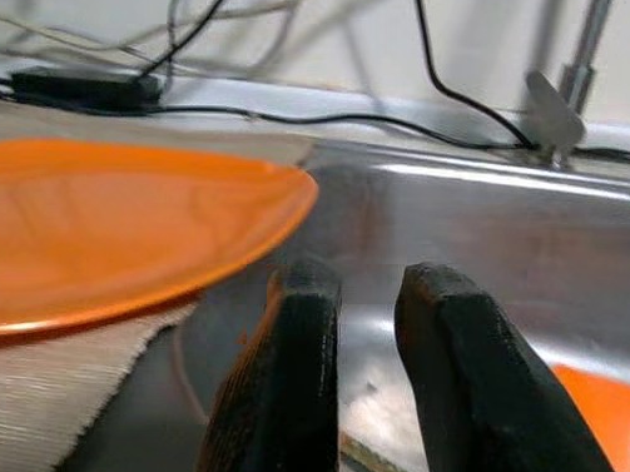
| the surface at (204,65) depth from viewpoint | 54 centimeters |
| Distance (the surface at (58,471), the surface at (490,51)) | 50 centimeters |
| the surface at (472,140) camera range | 51 centimeters |
